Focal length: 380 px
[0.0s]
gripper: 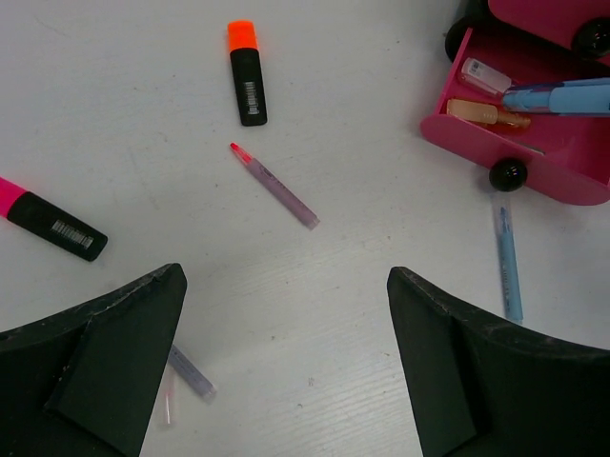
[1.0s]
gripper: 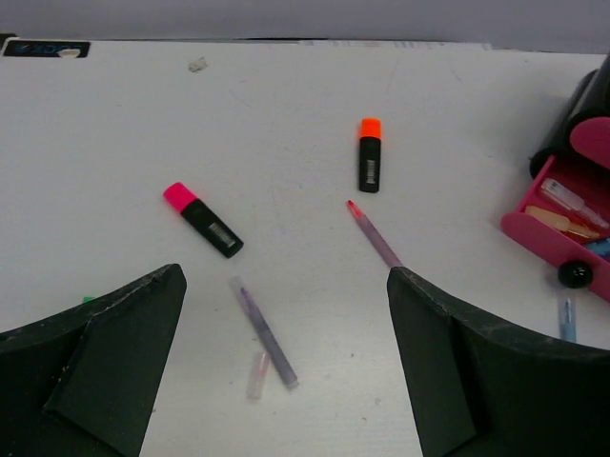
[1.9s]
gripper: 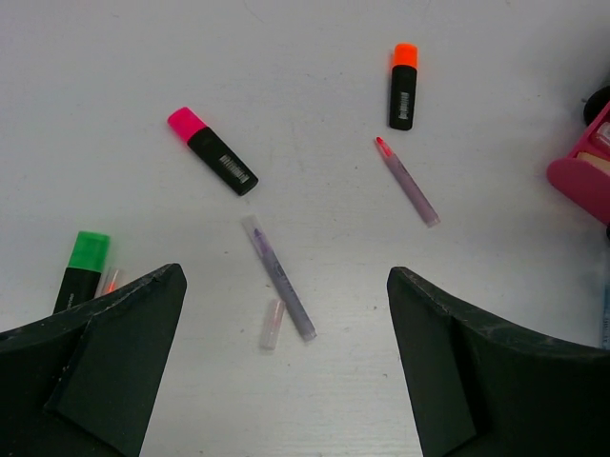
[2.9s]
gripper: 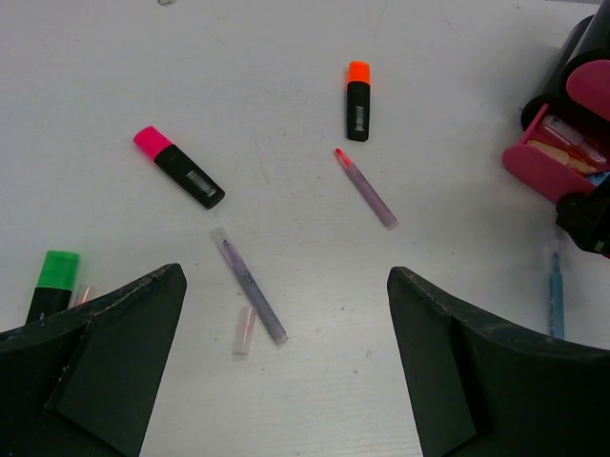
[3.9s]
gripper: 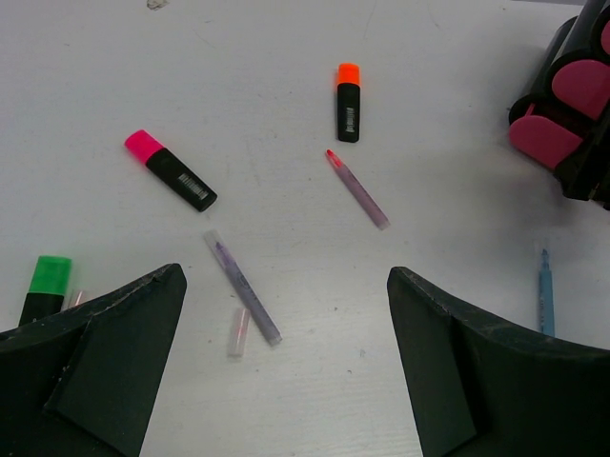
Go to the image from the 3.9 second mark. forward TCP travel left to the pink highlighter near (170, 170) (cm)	19
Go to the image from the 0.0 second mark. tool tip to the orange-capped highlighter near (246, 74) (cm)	26
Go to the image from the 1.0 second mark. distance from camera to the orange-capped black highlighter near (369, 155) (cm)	45
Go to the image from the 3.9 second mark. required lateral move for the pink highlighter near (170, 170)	left
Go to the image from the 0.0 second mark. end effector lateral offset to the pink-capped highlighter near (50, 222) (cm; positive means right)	-19
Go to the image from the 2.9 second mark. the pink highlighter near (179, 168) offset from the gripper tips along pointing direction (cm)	19
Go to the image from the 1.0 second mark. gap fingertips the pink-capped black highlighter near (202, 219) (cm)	27
